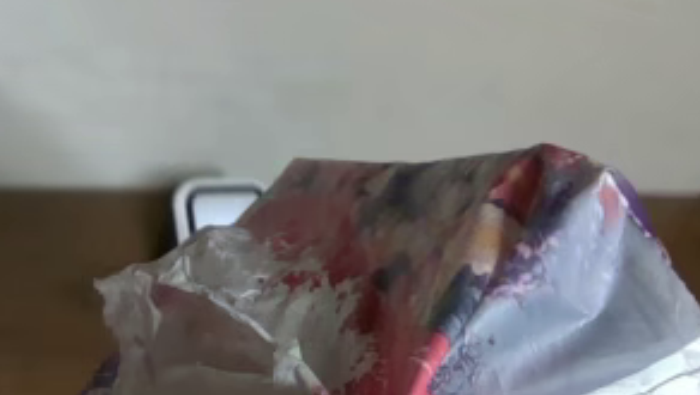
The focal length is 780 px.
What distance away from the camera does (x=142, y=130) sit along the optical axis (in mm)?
632

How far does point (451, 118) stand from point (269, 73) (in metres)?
0.213

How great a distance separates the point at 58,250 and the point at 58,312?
0.056m

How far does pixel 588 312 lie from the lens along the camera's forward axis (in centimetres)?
10.4

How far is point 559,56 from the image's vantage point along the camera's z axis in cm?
72.9

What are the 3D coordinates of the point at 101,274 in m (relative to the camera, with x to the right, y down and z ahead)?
(-0.199, 0.061, 0.629)

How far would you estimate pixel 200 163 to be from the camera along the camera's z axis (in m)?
0.694

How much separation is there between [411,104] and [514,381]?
2.074ft

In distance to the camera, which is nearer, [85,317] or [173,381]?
[173,381]

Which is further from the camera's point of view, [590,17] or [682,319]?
[590,17]

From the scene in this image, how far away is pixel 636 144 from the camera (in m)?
0.932

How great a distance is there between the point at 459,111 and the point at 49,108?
0.374m

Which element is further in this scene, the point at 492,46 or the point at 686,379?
the point at 492,46

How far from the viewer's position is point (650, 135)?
0.919 metres

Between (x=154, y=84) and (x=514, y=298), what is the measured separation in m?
0.531

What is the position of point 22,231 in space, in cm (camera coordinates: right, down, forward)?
(-26.1, 2.6, 62.2)

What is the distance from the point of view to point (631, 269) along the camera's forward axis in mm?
109

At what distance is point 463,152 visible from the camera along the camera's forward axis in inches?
32.12

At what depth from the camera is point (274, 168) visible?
73.8 cm

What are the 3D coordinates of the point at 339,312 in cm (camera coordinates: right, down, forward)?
(-0.1, 1.6, 10.6)

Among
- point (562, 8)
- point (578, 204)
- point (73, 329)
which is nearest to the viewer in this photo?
point (578, 204)

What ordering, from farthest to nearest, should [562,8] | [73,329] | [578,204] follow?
[562,8] > [73,329] > [578,204]

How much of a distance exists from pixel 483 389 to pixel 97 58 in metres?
0.514
